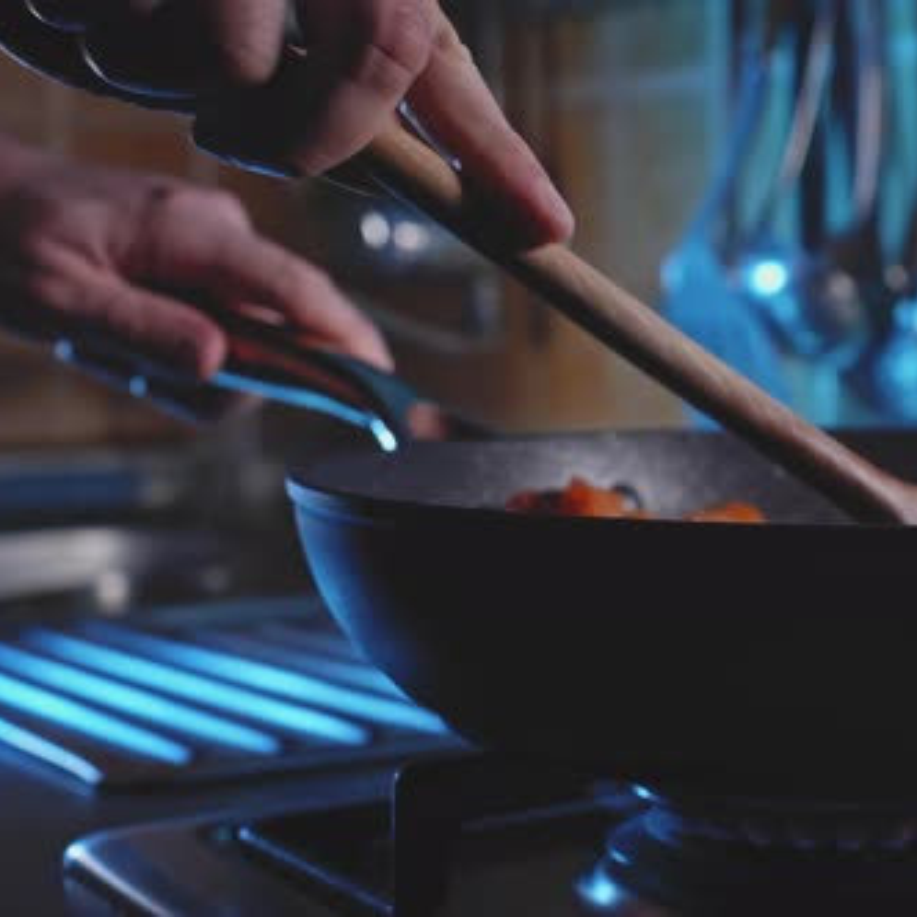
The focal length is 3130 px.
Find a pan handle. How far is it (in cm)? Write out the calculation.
Pixel: (277, 379)
Edge pixels: (56, 346), (493, 429)
Size in the image = sqrt((493 - 56)^2 + (429 - 346)^2) = 445 px
Actual size: about 13.4 cm
Distance = focal length * actual size / size in the image = 3130 * 13.4 / 445 = 94.3 cm
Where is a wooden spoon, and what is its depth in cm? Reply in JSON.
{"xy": [686, 354], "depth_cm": 72.5}
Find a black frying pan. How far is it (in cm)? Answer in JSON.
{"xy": [899, 614], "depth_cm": 63.5}
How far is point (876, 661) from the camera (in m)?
0.640
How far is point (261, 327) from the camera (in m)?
0.954
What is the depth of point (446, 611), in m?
0.677
